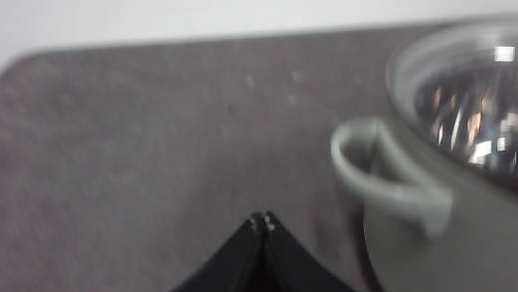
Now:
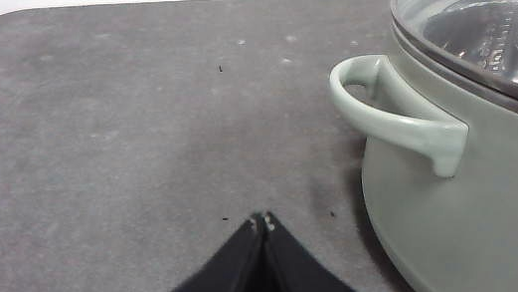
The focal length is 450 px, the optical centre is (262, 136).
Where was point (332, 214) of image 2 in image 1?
[336, 253]
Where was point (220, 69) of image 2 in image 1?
[229, 109]
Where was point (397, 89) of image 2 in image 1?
[391, 154]
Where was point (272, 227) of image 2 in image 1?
on the gripper
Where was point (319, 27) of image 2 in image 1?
[324, 66]
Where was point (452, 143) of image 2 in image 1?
[439, 212]
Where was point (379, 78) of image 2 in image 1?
[375, 144]
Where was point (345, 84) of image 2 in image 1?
[345, 148]
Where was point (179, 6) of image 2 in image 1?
[190, 44]
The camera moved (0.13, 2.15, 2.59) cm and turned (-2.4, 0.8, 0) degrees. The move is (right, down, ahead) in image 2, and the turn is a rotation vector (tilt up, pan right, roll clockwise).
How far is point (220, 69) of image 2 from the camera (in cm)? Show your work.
Match in image 1: (229, 109)
Lens distortion: small
Corrected for the turn = (229, 109) rotated by (2.4, -0.8, 0) degrees = (223, 90)
Parallax in y = 90 − 69 = 21 px
Pixels from centre = 90 − 136 = -46 px
Depth = (focal length × move down − pixels from centre × move ahead) / parallax = (450 × 2.15 − (-46) × 2.59) / 21 = (967.5 − (-119.14)) / 21 = 1086.64 / 21 = 51.7 cm
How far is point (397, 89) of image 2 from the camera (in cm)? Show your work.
Match in image 1: (391, 154)
Lens distortion: small
Corrected for the turn = (391, 154) rotated by (2.4, -0.8, 0) degrees = (384, 135)
Parallax in y = 135 − 89 = 46 px
Pixels from centre = 135 − 136 = -1 px
Depth = (focal length × move down − pixels from centre × move ahead) / parallax = (450 × 2.15 − (-1) × 2.59) / 46 = (967.5 − (-2.59)) / 46 = 970.09 / 46 = 21.1 cm
